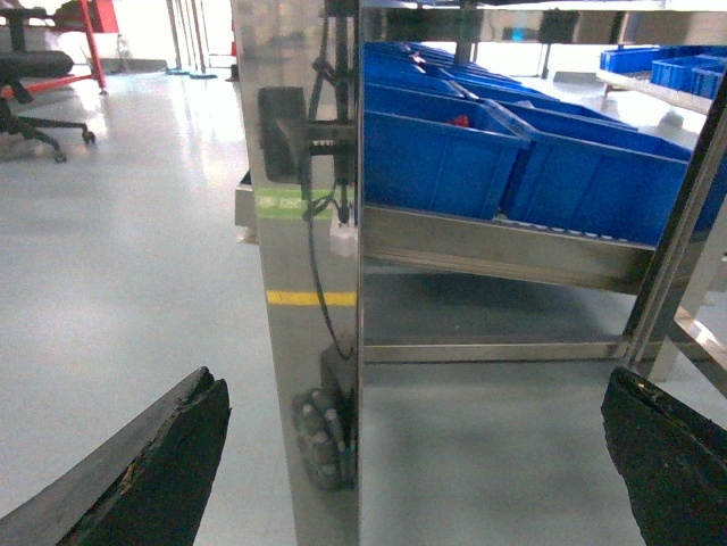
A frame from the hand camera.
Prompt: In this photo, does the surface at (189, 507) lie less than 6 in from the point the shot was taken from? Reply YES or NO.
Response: YES

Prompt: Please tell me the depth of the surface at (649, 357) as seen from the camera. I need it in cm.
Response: about 87.5 cm

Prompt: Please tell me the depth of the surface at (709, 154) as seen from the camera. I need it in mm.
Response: about 709 mm

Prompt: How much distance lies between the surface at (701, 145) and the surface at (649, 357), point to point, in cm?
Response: about 39.6 cm

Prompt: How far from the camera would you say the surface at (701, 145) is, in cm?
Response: about 72.7 cm

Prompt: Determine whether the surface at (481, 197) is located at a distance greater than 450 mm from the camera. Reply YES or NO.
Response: YES

